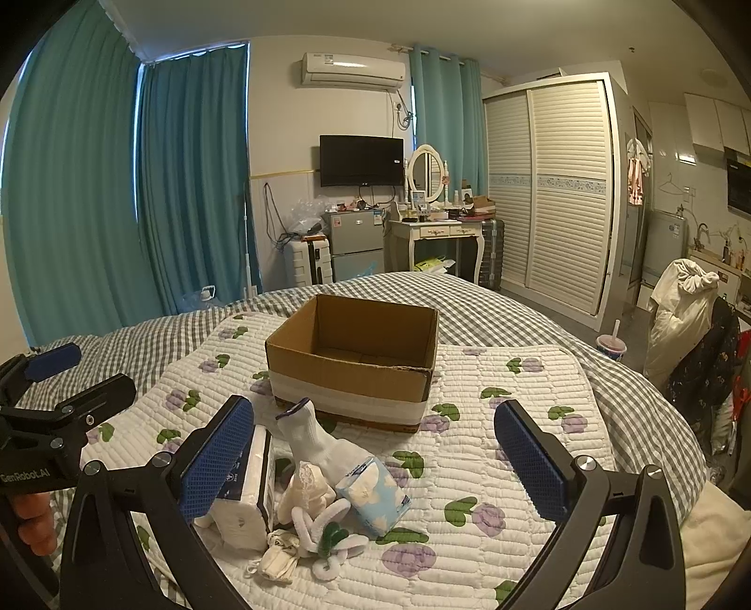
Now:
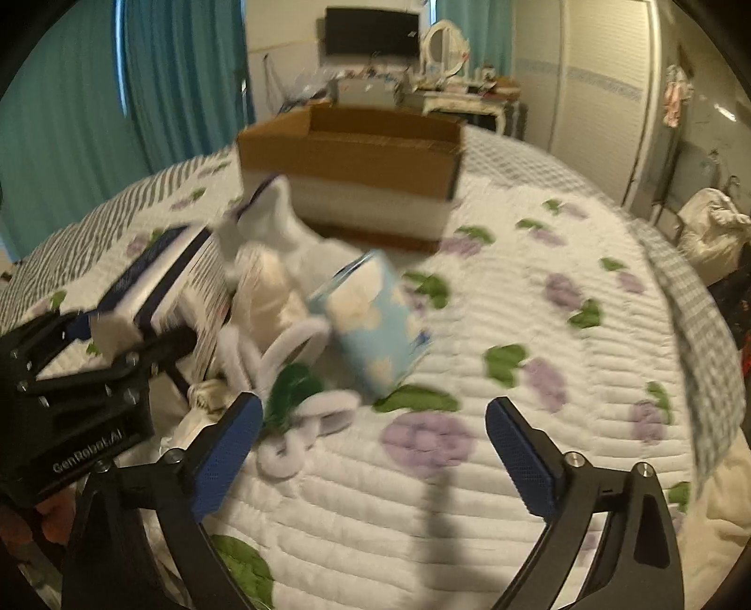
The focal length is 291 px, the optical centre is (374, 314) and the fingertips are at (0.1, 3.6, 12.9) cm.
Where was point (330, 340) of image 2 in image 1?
[350, 509]
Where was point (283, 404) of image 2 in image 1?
[327, 545]
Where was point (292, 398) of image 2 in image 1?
[331, 542]
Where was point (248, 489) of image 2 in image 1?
[307, 587]
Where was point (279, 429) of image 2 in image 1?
[325, 556]
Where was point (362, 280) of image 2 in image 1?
[366, 477]
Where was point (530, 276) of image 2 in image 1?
[486, 442]
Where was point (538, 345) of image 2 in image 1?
[486, 494]
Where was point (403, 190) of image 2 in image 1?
[391, 398]
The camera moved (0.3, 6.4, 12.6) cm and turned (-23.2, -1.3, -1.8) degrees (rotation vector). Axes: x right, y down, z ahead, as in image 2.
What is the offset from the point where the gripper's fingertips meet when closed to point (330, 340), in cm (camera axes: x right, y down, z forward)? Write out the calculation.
In image 1: (350, 509)
Lens distortion: too large to triangulate
Estimated depth ≈ 15.7 cm
Right of the camera = (x − centre x) × depth / focal length = (330 − 374) × 15.7 / 291 = -2.4 cm
Down from the camera = (y − centre y) × depth / focal length = (340 − 314) × 15.7 / 291 = 1.4 cm
Offset = (right, down, depth) − fingertips = (-2.4, 1.4, 15.7) − (0.1, 3.6, 12.9) = (-2.5, -2.2, 2.8) cm
Between the fingers? no
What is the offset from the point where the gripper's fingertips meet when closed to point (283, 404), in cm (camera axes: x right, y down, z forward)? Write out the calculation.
In image 1: (327, 545)
Lens distortion: too large to triangulate
Estimated depth ≈ 13.0 cm
Right of the camera ≈ -4.4 cm
Down from the camera ≈ 4.3 cm
Offset = (right, down, depth) − fingertips = (-4.4, 4.3, 13.0) − (0.1, 3.6, 12.9) = (-4.5, 0.7, 0.1) cm
Between the fingers? maybe
